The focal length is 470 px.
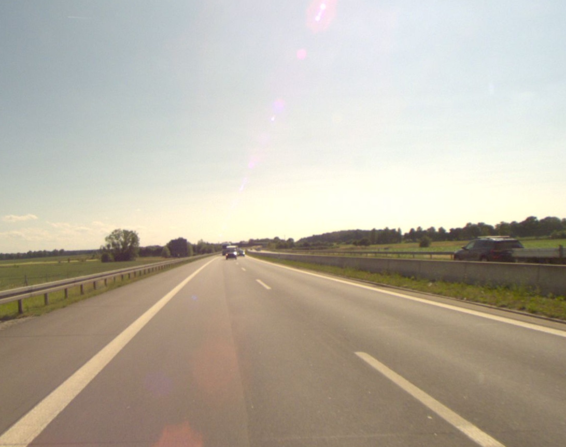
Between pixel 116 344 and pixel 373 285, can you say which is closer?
pixel 116 344

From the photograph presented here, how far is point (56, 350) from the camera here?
7.57m

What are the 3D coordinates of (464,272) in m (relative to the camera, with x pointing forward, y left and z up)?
(16.44, -5.70, -1.64)

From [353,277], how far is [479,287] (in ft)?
31.5

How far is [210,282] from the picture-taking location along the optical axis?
23494 millimetres

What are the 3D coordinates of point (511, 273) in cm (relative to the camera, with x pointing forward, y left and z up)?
(1395, -604, -141)

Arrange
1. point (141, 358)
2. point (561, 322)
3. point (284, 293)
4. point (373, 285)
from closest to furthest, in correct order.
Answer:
point (141, 358)
point (561, 322)
point (284, 293)
point (373, 285)

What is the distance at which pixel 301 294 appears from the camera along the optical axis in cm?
1641

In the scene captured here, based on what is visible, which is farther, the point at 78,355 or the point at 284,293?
the point at 284,293

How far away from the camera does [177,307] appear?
13477mm

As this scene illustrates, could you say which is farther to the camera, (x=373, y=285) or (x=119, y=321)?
(x=373, y=285)

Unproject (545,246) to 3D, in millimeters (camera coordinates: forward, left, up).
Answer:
(23024, -11298, -1128)

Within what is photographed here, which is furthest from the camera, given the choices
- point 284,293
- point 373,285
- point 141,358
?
point 373,285

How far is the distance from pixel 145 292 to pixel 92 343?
10.8 metres

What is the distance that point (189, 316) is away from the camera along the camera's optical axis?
1161cm

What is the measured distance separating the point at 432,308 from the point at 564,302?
2.75 m

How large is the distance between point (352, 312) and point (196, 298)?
6.08 meters

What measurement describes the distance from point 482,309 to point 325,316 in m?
4.04

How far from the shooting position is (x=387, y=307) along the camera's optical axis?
1306 cm

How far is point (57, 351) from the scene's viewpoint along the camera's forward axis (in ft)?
24.8

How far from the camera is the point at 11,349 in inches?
303

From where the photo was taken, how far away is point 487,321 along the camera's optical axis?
35.0 feet

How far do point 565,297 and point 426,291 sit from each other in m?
5.02
